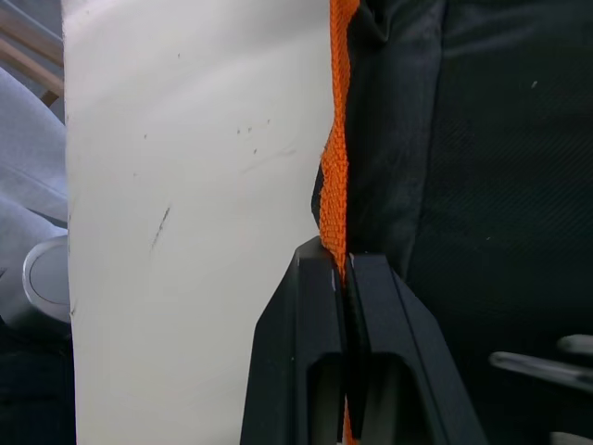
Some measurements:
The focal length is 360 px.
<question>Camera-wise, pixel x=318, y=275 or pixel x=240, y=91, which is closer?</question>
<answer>Pixel x=318, y=275.</answer>
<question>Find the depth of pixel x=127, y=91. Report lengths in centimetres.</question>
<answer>Approx. 16.4 centimeters.</answer>
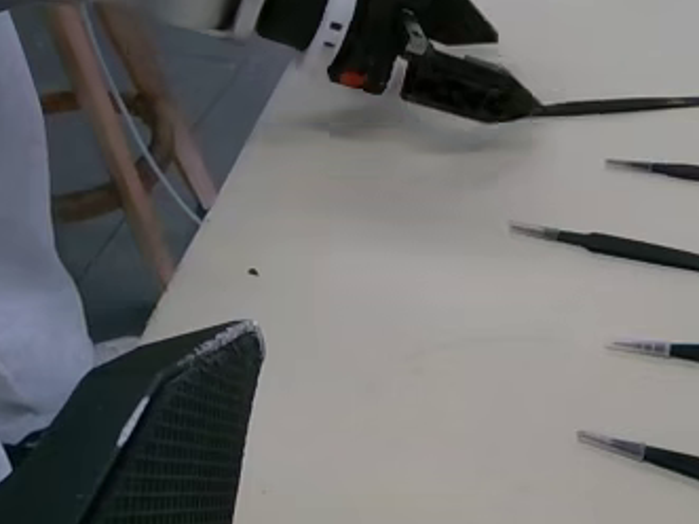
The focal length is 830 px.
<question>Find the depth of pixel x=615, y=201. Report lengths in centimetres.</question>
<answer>Approx. 37.3 centimeters.</answer>
